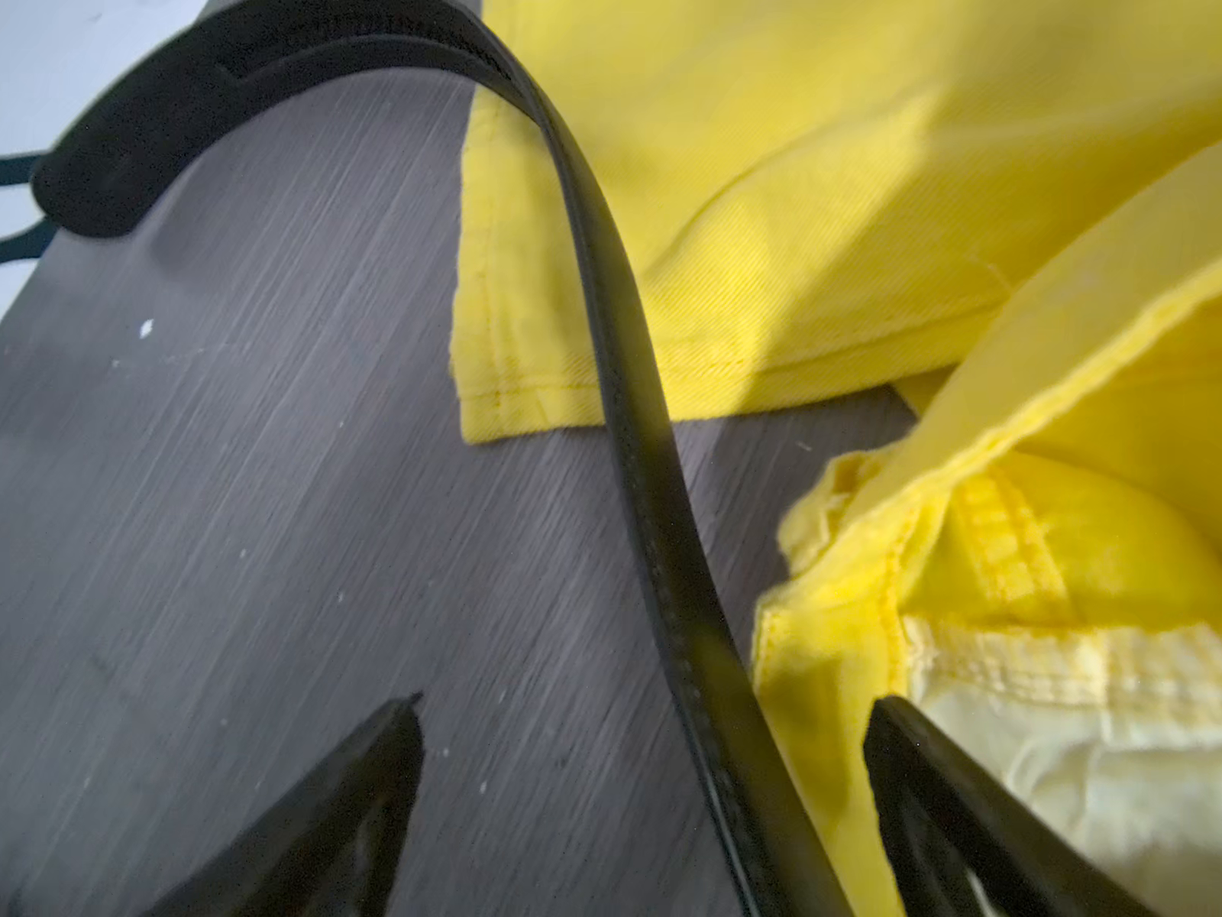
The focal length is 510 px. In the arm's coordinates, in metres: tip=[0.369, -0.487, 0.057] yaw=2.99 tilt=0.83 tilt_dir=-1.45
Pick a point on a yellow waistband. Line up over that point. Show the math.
Yellow waistband: at (997, 556)
Where the gripper would land: (673, 704)
Gap right in the picture: about 0.069 m
Gap up in the picture: about 0.029 m
Picture right, in the arm's axes = (cos(yaw), sin(yaw)) = (cos(2.99), sin(2.99)) = (-0.989, 0.151)
Picture up, in the arm's axes = (-sin(yaw), cos(yaw)) = (-0.151, -0.989)
Move = gap right * picture right + gap up * picture up = 0.069 * (-0.989, 0.151) + 0.029 * (-0.151, -0.989) = (-0.073, -0.018) m
Target = tip + move = (0.369, -0.487) + (-0.073, -0.018) = (0.296, -0.505) m
Distance to move = sqrt((-0.073)^2 + (-0.018)^2) = 0.075 m
Lined up before the move (within 0.02 m)? 0.075 >= 0.02, so no
